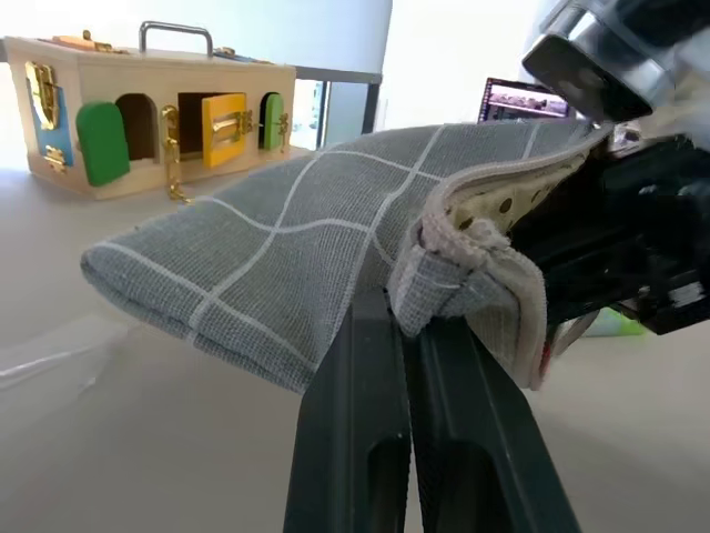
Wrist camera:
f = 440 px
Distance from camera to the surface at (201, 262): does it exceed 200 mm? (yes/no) no
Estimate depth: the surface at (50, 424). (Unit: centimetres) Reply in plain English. The distance between the lens and the surface at (50, 424) is 18.1 cm.
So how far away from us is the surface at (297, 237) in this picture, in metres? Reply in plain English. Measured from the camera, the surface at (297, 237) is 0.120 m away.
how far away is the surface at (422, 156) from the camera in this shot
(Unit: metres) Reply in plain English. The camera sees the surface at (422, 156) at a depth of 0.139 m.
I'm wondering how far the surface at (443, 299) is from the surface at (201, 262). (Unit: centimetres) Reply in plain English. From the surface at (201, 262) to the surface at (443, 299) it is 6.6 cm.
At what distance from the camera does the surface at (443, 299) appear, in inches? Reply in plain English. The distance from the camera to the surface at (443, 299) is 2.8 in.
